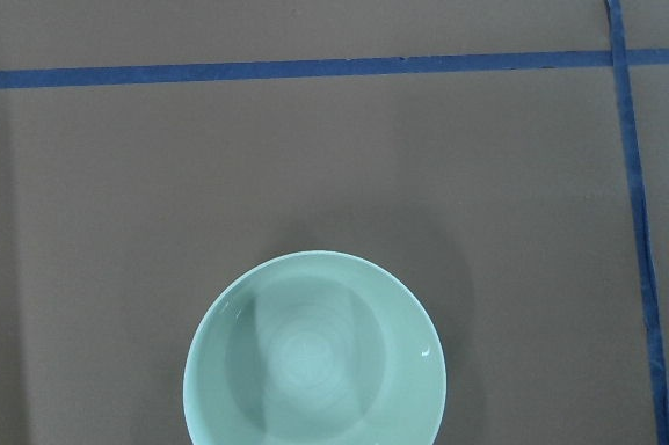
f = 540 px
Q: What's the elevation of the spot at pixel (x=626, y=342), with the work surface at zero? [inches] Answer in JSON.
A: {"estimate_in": 0.0}
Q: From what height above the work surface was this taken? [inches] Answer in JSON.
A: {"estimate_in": 11.4}
